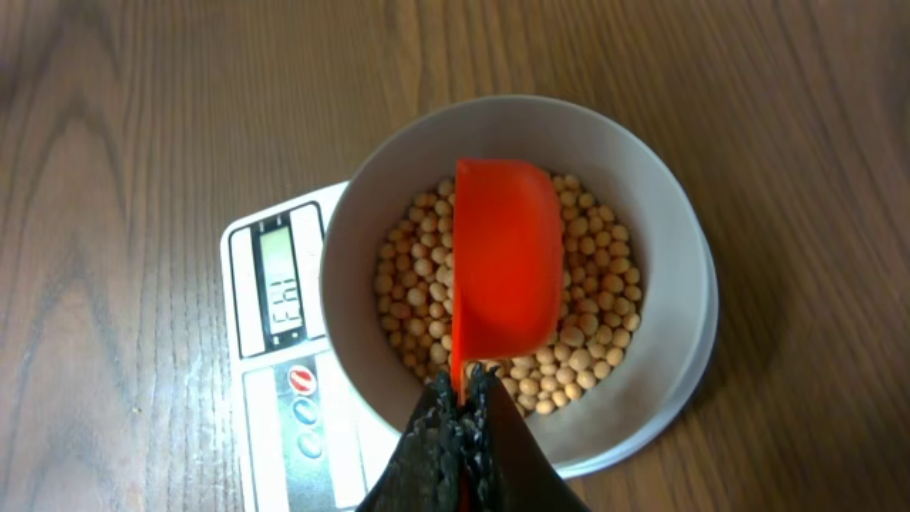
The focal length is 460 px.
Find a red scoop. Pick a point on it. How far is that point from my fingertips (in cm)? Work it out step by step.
Where the fingertips would meet: at (449, 422), depth: about 9.5 cm
Red scoop: at (506, 205), depth: about 12.8 cm
Forward = object depth - fingertip depth = 12.8 - 9.5 = 3.3 cm
Right of the fingertips: about 1.6 cm
Down from the fingertips: about -4.8 cm
Distance = sqrt(forward^2 + right^2 + down^2) = sqrt(3.3^2 + 1.6^2 + (-4.8)^2) = 6.0 cm
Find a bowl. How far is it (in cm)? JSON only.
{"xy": [542, 130], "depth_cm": 16.5}
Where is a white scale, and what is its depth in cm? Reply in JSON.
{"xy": [317, 441], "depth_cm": 20.2}
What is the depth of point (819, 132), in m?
0.22
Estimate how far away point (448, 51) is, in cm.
26.6
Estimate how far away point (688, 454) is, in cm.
19.5
